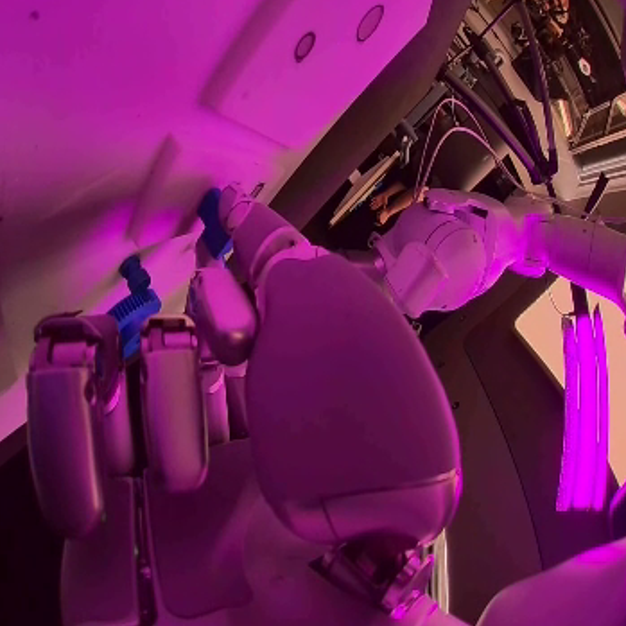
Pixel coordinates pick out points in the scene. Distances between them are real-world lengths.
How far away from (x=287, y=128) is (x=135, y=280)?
11.4 centimetres

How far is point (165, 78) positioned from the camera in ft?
0.174

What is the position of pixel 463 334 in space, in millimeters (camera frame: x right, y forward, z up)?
(1810, 2661, -219)

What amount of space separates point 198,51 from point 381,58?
0.505 feet

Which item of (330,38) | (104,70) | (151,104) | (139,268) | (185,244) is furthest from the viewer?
(185,244)

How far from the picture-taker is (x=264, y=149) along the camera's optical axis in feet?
0.451

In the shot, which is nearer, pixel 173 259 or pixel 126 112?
pixel 126 112

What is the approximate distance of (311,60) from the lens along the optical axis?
9.1 centimetres

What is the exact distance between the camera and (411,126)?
1.049 m

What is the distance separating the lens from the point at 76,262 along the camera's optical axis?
72 millimetres

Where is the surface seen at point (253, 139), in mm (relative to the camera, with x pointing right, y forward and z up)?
(-31, 121, 79)

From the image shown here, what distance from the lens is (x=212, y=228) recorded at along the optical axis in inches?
4.57

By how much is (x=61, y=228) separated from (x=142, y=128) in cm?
4.3

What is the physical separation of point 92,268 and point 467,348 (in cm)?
301.6

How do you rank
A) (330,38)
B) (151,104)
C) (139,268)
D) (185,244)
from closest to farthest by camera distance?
1. (151,104)
2. (330,38)
3. (139,268)
4. (185,244)

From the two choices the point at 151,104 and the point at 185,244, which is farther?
the point at 185,244

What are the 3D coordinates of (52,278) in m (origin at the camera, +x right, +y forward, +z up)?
(-0.109, 0.063, 0.010)

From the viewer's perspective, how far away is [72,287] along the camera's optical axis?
79mm

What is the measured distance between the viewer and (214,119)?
0.086m

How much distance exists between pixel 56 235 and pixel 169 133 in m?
0.055

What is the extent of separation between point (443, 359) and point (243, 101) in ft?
10.064

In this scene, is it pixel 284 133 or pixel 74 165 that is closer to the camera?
pixel 74 165

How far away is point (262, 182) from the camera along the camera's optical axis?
0.165 meters
